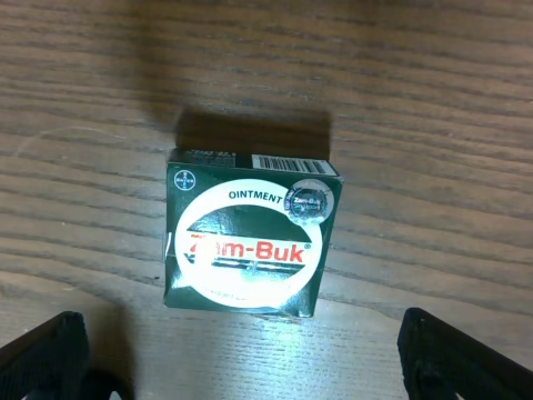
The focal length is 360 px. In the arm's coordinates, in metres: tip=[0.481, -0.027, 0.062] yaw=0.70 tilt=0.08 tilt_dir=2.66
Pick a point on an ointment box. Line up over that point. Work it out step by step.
Ointment box: pixel (251, 247)
Spot straight below the gripper: (234, 246)
Gap right in the picture ≈ 0.006 m
Gap up in the picture ≈ 0.000 m
Picture right, in the arm's axes = (cos(yaw), sin(yaw)) = (cos(0.70), sin(0.70)) = (0.765, 0.644)
Picture up, in the arm's axes = (-sin(yaw), cos(yaw)) = (-0.644, 0.765)
Move = gap right × picture right + gap up × picture up = 0.006 × (0.765, 0.644) + 0.000 × (-0.644, 0.765) = (0.005, 0.004) m
New position = tip + move = (0.481, -0.027) + (0.005, 0.004) = (0.486, -0.023) m
Length of the move = √(0.005² + 0.004²) = 0.006 m
Lined up to begin with (within 0.02 m)? 0.006 < 0.02, so yes
